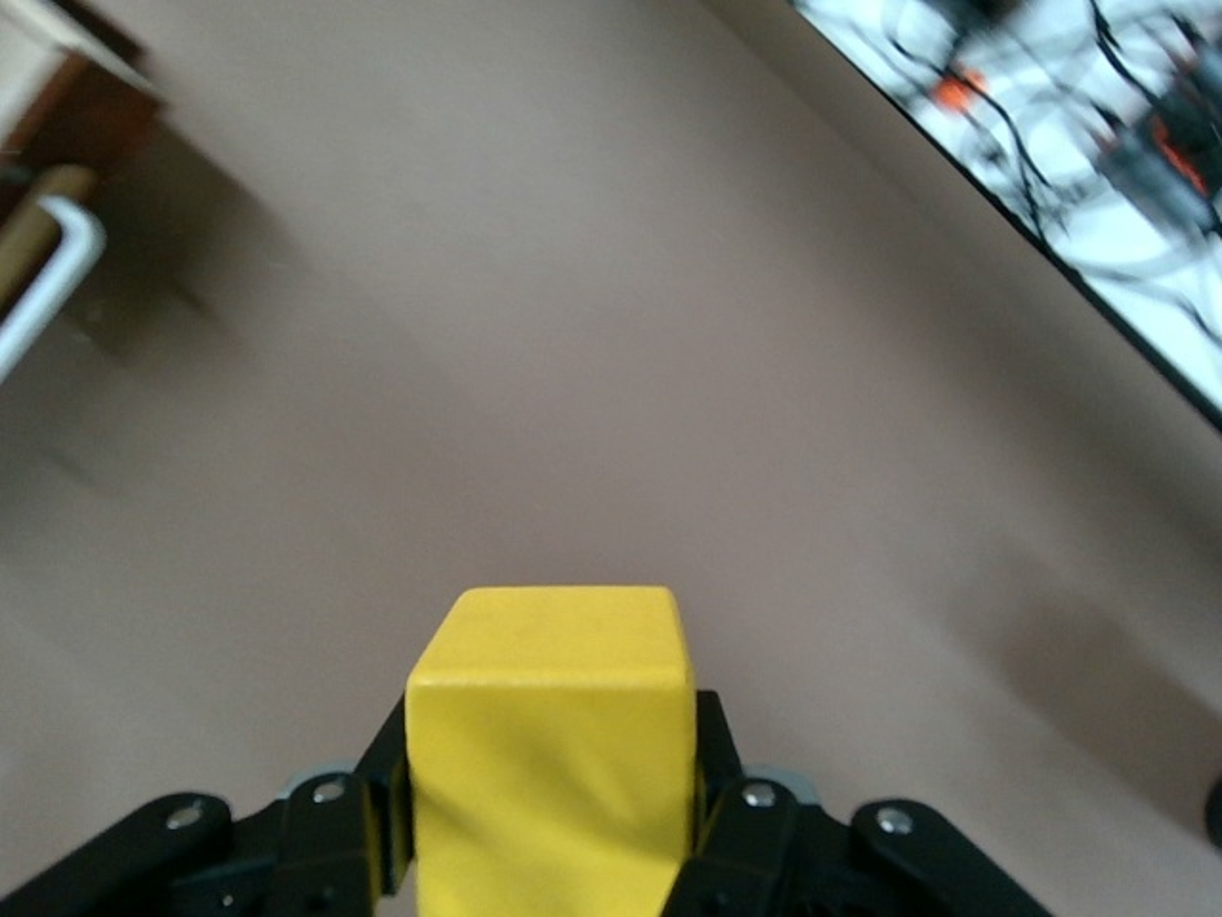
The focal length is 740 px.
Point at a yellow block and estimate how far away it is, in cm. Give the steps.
Position in the image: (548, 696)
Endpoints: (409, 751), (694, 751)
Apparent size = 694 - 409 = 285 px
Physical size ~ 4.9 cm
Depth = focal length * physical size / apparent size = 740 * 4.9 / 285 = 12.7 cm
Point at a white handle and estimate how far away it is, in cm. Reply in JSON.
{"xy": [83, 239], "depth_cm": 46.0}
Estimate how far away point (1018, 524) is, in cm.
59.7
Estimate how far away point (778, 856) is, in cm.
9.9
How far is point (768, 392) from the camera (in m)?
0.587
